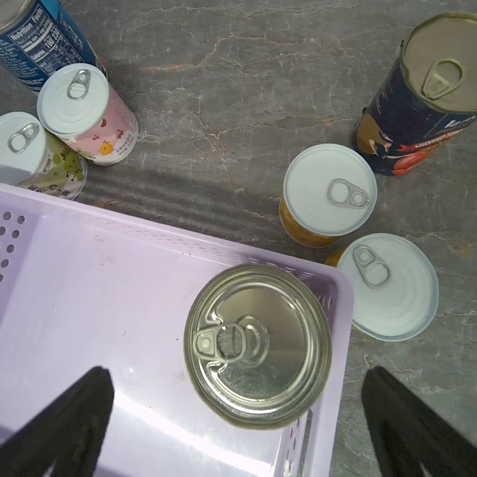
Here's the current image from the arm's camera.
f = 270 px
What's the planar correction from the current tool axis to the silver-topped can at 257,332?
1.3 cm to the right; 3.1 cm down.
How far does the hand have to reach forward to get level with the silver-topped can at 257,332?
5.4 cm.
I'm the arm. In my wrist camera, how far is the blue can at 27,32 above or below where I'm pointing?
12.9 cm up.
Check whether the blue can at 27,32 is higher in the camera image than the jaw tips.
Yes.
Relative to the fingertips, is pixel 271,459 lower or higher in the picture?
Lower.
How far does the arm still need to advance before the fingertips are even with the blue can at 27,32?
21.3 cm.
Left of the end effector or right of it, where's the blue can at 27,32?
Left.
